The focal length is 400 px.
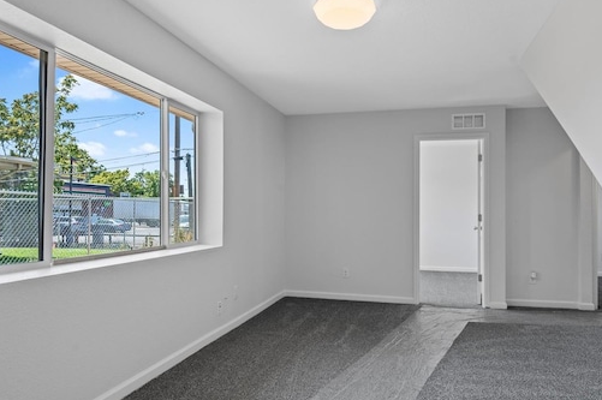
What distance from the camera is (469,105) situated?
187 inches

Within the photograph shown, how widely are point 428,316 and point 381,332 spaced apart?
841 millimetres

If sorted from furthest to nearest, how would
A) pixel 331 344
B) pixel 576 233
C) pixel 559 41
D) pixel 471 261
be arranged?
pixel 471 261
pixel 576 233
pixel 331 344
pixel 559 41

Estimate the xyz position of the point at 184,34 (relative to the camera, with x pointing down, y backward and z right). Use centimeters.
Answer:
(-120, -303, -84)

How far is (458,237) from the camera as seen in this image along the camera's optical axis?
7.48 metres

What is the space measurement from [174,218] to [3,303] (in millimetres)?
1701

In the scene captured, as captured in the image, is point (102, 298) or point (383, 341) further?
point (383, 341)

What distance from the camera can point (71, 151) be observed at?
2516 mm

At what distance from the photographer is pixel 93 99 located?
2.71 metres

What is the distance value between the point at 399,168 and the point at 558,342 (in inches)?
102

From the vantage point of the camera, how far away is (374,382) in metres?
2.64

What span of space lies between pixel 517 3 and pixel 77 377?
3392mm

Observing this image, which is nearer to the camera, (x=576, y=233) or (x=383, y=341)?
(x=383, y=341)

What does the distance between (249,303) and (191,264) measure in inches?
48.2

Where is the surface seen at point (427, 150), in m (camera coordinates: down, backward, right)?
(-0.95, -7.66, 2.47)

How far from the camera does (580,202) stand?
4536mm

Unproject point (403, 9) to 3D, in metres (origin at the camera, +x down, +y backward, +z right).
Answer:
(-1.21, -2.57, 0.66)

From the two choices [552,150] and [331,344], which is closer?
[331,344]

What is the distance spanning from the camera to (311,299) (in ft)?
16.8

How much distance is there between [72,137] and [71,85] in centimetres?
31

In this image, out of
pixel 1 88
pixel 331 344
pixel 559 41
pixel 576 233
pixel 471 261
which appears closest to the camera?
pixel 1 88

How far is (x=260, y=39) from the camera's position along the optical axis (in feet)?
10.1

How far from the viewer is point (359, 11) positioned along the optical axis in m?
2.43
